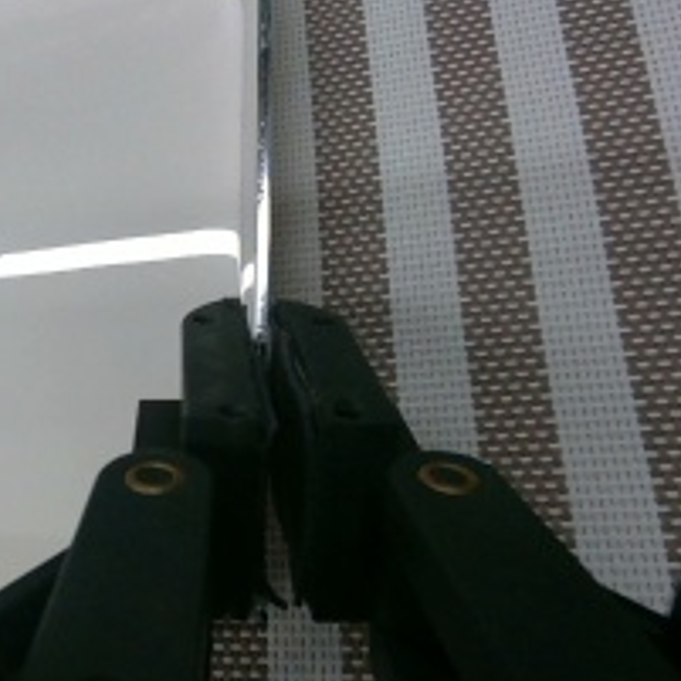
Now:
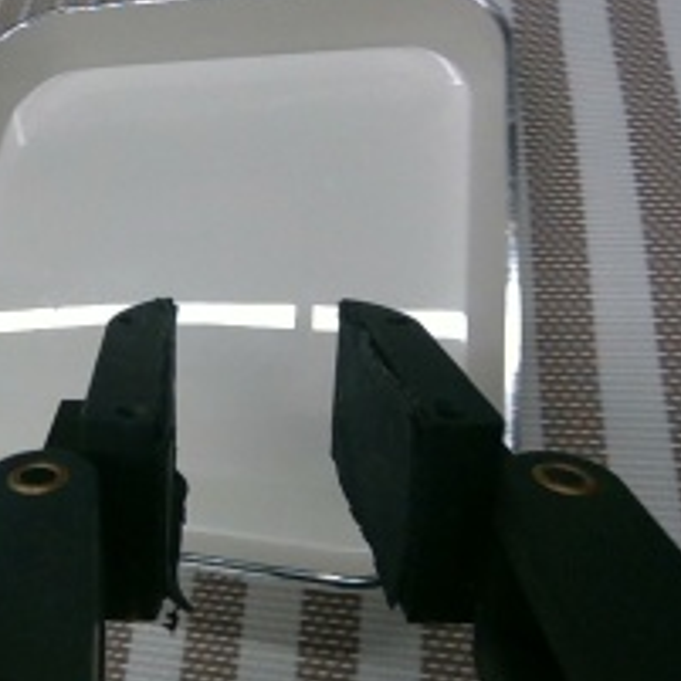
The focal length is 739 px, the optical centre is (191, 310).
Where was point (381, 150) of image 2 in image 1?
[141, 74]
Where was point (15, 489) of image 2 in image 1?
on the gripper
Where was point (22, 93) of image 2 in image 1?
out of view
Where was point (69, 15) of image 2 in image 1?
out of view
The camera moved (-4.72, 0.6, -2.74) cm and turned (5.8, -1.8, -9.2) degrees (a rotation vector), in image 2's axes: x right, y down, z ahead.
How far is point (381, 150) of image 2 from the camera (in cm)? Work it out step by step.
In image 1: (141, 74)
Lens distortion: small
Without the rotation = (141, 74) rotated by (-5.8, 1.8, 9.2) degrees = (197, 151)
Shift in x = 197 - 381 = -184 px
Pixels from centre = 197 - 191 = 6 px
Depth = (focal length * move right - pixels from centre * move ahead) / shift = (739 * (-4.72) - 6 * (-2.74)) / (-184) = (-3488.08 - (-16.44)) / (-184) = -3471.64 / (-184) = 18.9 cm
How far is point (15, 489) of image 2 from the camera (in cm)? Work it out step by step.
In image 1: it moves with the camera, so can't triangulate
Estimated depth: about 6.9 cm
